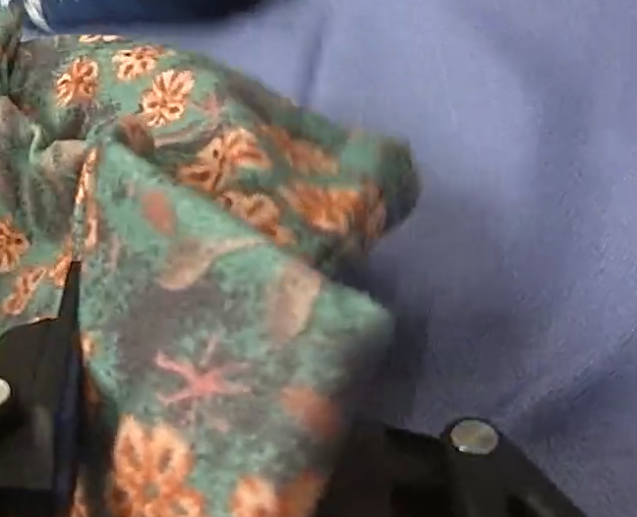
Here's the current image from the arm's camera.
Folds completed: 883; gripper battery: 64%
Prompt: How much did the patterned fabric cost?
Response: The photo doesn't show what the fabric cost, so I can't tell.

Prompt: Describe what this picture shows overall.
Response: A bunched-up green fabric printed with orange flowers fills the left and middle of the view, with a plain bluish-purple cloth behind and beside it. Black gripper parts with round silver fasteners show along the bottom edge. Parts of the picture are a little blurry.

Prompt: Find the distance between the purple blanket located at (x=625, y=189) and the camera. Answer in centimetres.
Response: Approximately 18.0cm.

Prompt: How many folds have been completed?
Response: 883 folds

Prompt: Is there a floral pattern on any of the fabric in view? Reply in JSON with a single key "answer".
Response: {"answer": "yes"}

